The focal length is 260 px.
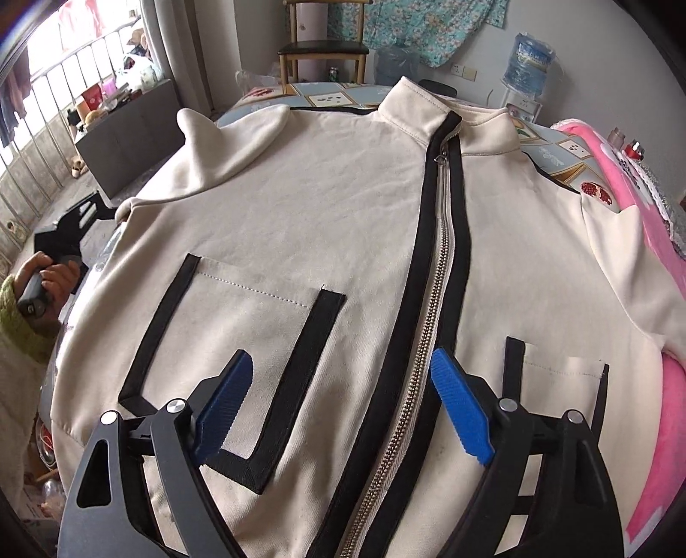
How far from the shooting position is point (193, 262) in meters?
0.179

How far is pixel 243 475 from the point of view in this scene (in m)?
0.107

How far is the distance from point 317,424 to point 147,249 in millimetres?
193

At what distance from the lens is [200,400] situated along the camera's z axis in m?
0.072

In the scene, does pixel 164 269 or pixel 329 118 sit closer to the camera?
pixel 164 269

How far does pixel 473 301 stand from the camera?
16.9cm

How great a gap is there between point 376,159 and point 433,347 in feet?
0.633

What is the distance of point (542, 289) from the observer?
0.174 meters

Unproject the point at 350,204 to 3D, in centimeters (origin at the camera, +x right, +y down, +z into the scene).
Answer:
(0.8, -6.6, 21.1)

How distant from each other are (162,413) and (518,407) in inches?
4.44

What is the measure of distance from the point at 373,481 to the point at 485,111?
42.4cm

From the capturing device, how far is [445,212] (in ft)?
0.695

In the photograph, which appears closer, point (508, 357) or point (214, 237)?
point (508, 357)

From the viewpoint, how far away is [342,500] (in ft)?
0.347

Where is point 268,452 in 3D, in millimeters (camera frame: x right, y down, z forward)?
(-38, 89, 116)

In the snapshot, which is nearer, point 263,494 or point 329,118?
point 263,494

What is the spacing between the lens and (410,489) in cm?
11.0

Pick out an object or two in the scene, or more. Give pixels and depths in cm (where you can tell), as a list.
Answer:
- cream zip-up jacket [343, 206]: 20.9 cm
- pink blanket [654, 230]
- black-trimmed pocket [240, 326]: 15.5 cm
